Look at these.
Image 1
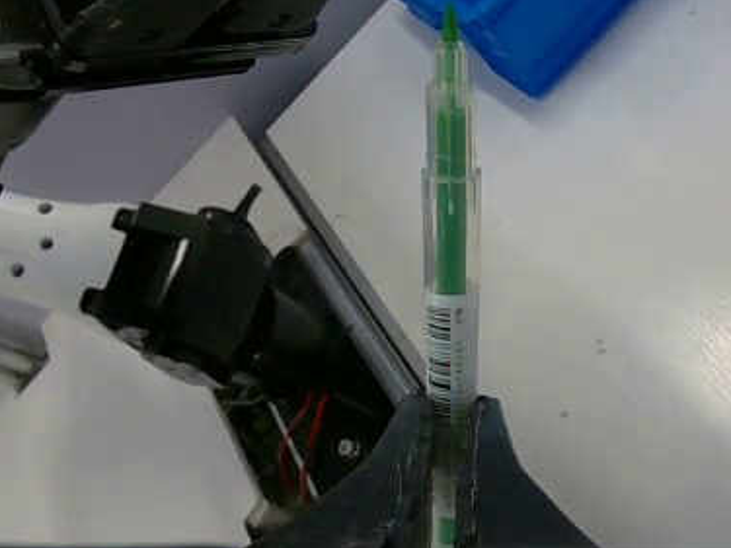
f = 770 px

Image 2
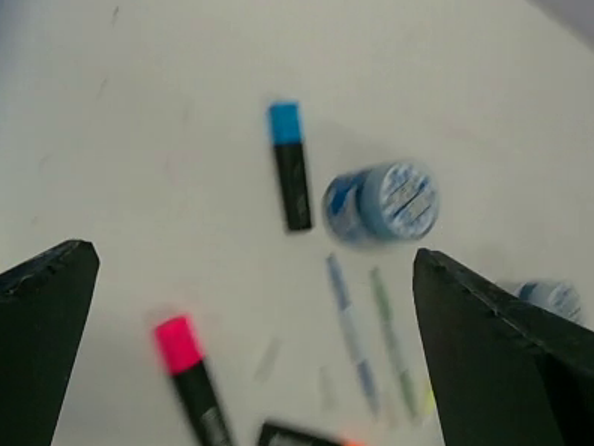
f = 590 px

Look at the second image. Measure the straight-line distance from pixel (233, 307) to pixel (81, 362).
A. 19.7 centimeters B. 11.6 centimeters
B
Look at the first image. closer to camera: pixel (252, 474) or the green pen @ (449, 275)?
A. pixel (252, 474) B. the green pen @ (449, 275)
B
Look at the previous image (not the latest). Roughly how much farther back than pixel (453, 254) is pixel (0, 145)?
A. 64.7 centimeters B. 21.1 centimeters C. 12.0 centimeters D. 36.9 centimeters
C
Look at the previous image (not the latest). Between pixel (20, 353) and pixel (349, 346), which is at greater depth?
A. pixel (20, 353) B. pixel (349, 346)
A
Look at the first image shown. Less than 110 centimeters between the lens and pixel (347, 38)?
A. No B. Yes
B
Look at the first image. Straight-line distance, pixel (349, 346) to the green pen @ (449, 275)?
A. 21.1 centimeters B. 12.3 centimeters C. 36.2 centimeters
C
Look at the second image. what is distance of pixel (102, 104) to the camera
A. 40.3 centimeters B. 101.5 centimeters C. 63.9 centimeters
A
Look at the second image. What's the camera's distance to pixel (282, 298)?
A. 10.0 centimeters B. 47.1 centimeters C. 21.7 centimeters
B
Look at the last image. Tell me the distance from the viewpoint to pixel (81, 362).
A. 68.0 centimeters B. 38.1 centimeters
B
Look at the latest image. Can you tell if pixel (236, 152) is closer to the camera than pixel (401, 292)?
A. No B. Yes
B
